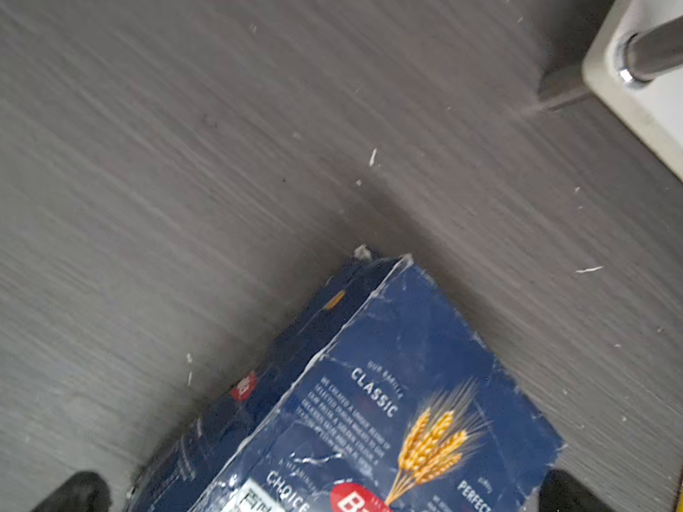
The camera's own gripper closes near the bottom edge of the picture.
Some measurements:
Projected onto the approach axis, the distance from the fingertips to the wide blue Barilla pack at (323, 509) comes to 6.6 cm.
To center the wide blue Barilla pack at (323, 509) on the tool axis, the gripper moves 0.5 cm right and 10.0 cm down.
